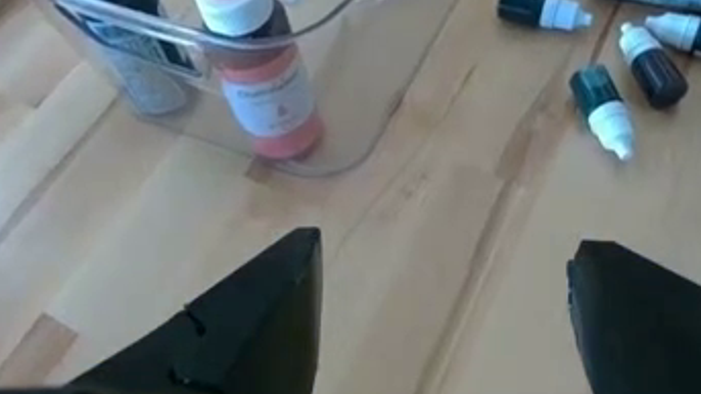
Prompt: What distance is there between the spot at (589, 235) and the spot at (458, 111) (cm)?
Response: 8.8cm

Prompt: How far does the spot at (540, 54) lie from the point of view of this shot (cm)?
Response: 33.1cm

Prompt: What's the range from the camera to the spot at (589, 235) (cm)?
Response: 27.9cm

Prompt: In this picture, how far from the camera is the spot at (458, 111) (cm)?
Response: 32.2cm

